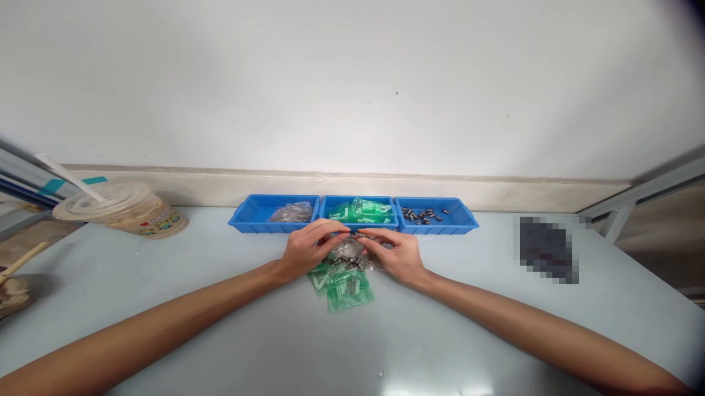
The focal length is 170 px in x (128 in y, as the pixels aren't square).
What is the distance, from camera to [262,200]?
367 millimetres

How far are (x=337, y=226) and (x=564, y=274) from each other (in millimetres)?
396

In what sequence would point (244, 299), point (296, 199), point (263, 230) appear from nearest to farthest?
point (244, 299), point (263, 230), point (296, 199)

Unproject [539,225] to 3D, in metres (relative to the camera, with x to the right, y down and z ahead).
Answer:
(0.447, 0.099, 0.429)

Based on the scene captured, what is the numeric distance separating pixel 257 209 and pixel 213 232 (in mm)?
133

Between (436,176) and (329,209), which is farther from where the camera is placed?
(329,209)

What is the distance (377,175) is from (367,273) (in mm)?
229

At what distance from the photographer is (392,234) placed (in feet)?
0.834

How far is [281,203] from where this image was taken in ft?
1.242

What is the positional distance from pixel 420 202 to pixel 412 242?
16.7 cm

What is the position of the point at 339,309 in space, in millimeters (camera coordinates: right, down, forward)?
(-28, 209, 239)

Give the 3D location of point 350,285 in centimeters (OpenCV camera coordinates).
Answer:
(-1.5, 18.4, 26.7)

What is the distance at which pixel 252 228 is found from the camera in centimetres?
31.8

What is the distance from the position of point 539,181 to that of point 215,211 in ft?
2.326

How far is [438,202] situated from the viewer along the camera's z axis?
1.281 feet

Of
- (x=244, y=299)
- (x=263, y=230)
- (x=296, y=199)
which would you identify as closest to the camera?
(x=244, y=299)

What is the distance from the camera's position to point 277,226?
31.1 cm

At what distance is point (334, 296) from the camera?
253mm

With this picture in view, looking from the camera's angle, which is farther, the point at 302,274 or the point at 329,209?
the point at 329,209

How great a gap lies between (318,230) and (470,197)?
349 mm

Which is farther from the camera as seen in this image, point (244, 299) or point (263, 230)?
point (263, 230)

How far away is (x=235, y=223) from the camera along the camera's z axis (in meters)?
0.304

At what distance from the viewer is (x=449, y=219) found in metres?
0.391
